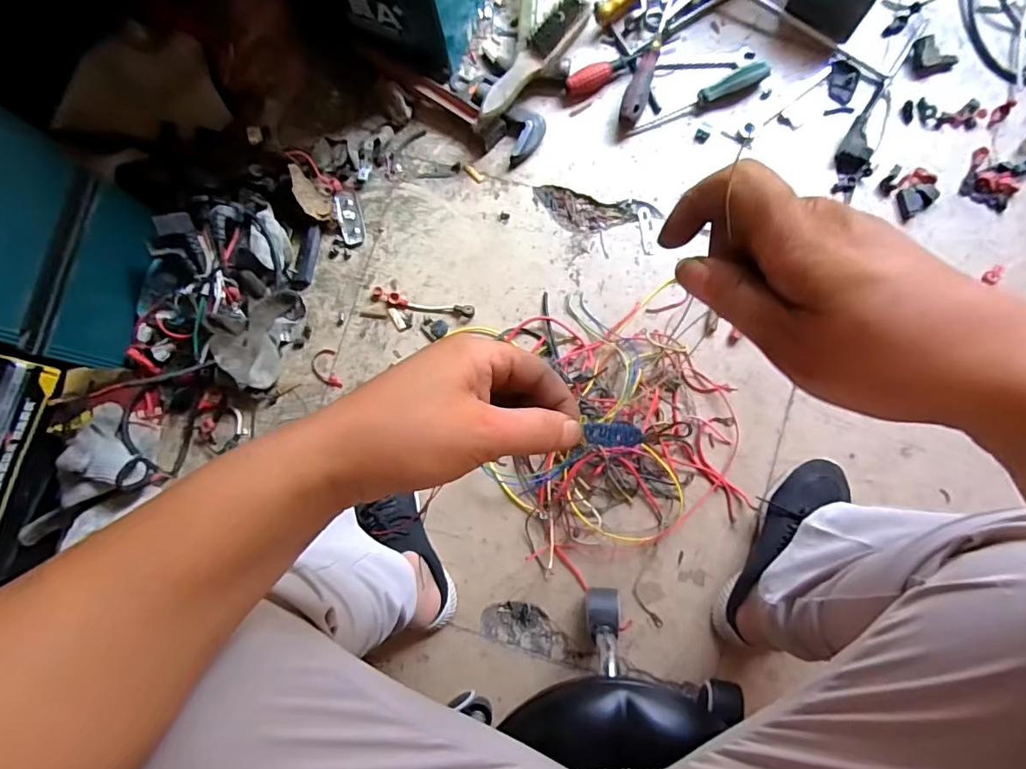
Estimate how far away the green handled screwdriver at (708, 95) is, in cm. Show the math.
Edges: (633, 135), (764, 61)
Actual size parallel to the image plane ~ 20.0 cm
Size in the image = sqrt((764 - 633)**2 + (135 - 61)**2) = 150 px
Focal length ~ 510 px
Distance from the camera = focal length * actual size / size in the image = 510 * 20.0 / 150 = 68.0 cm
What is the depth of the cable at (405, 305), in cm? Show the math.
Edges: (370, 295), (473, 315)
Actual size parallel to the image plane ~ 14.4 cm
Size in the image = sqrt((473 - 370)**2 + (315 - 295)**2) = 105 px
Distance from the camera = focal length * actual size / size in the image = 510 * 14.4 / 105 = 69.9 cm
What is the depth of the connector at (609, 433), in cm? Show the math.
Edges: (583, 435), (643, 435)
Actual size parallel to the image plane ~ 3.0 cm
Size in the image = 643 - 583 = 60 px
Distance from the camera = focal length * actual size / size in the image = 510 * 3.0 / 60 = 25.5 cm
